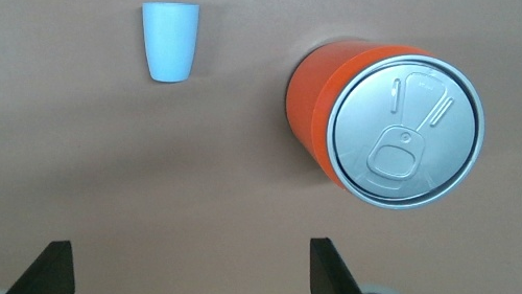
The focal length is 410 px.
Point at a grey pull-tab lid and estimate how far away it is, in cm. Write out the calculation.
Pixel: (405, 125)
Opposite edges: (339, 175), (472, 86)
Span in pixels = sqrt((472 - 339)**2 + (175 - 86)**2) = 160 px
True span ~ 16.3 cm
Distance = focal length * true span / span in pixels = 410 * 16.3 / 160 = 41.8 cm
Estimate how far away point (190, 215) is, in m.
0.65
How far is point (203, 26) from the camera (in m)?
0.60
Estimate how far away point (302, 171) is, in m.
0.64
